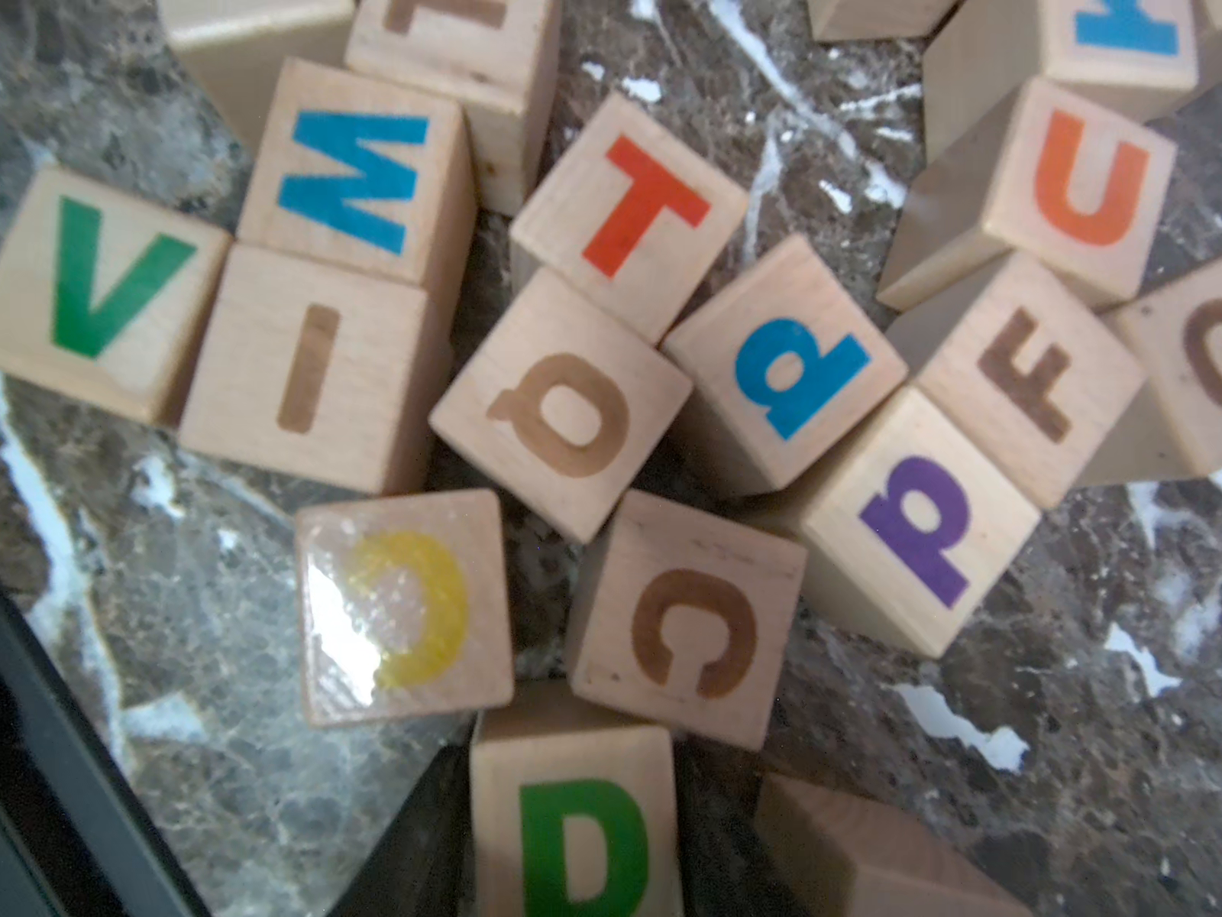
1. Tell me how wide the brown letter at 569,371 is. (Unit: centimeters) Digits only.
2
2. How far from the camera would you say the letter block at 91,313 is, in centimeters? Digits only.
7
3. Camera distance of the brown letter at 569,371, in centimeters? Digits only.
8
